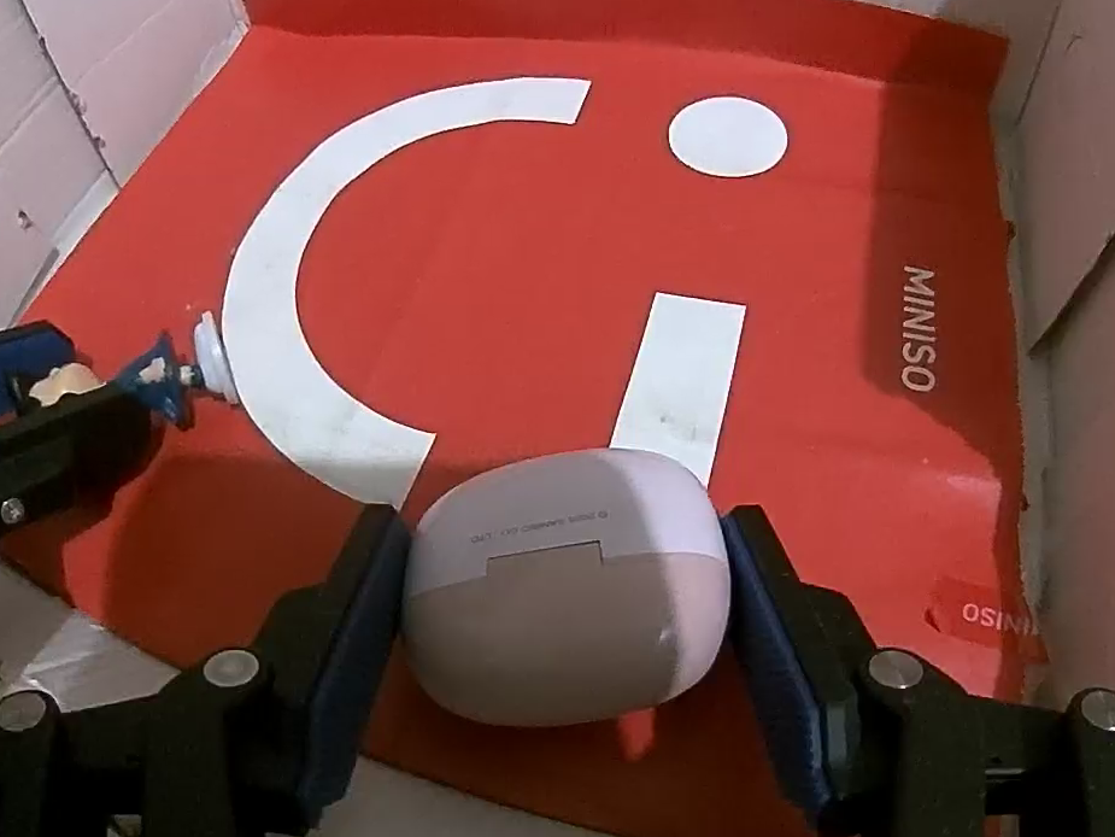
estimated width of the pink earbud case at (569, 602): 2 in
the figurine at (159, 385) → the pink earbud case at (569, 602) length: 4 in
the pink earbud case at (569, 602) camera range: 4 in
